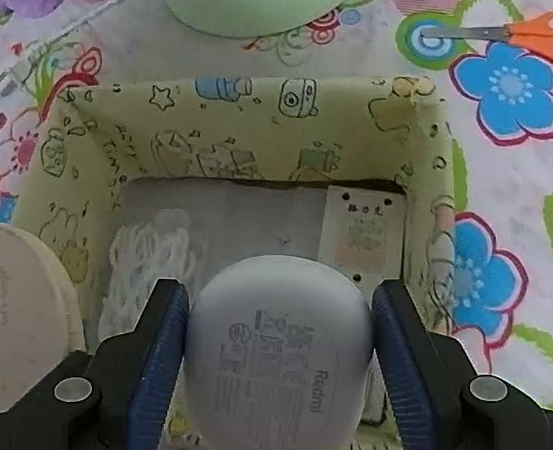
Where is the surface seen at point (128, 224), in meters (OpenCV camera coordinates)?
(-0.092, 0.001, 0.304)

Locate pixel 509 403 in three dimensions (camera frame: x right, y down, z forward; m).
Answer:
(0.037, 0.030, 0.072)

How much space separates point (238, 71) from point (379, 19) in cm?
11.5

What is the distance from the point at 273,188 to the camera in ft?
0.999

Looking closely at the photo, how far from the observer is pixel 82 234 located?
268 mm

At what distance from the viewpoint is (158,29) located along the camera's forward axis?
15.16 inches

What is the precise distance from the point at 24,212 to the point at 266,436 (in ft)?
0.571

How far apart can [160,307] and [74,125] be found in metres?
0.182

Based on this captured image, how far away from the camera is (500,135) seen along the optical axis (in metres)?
0.301

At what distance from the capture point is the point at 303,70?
1.124ft

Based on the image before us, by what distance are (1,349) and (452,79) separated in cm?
31.1

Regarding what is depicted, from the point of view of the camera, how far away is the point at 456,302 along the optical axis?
0.270 metres

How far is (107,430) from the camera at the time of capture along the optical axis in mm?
72

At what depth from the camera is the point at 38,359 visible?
130mm

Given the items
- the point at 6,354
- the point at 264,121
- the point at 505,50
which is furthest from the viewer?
the point at 505,50

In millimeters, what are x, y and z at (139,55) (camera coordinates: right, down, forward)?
(-111, -135, 377)

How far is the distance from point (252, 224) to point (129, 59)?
0.609 feet

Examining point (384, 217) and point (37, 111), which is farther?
point (37, 111)

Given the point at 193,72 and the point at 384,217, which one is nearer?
the point at 384,217

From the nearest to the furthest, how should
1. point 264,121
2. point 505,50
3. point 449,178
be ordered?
point 449,178 → point 264,121 → point 505,50

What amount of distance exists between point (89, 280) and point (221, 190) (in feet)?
0.319

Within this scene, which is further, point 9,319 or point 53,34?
point 53,34

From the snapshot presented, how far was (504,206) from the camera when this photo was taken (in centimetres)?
28.4
